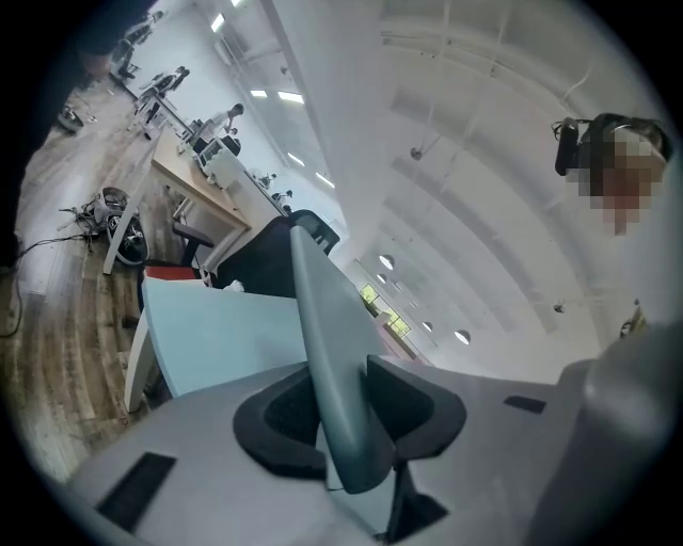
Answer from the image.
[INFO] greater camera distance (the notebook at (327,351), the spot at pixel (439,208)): the spot at pixel (439,208)
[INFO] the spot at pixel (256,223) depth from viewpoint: 107 centimetres
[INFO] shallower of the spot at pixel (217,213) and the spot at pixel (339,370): the spot at pixel (339,370)
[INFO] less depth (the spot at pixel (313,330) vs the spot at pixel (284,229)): the spot at pixel (313,330)
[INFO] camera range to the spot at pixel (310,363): 9 centimetres
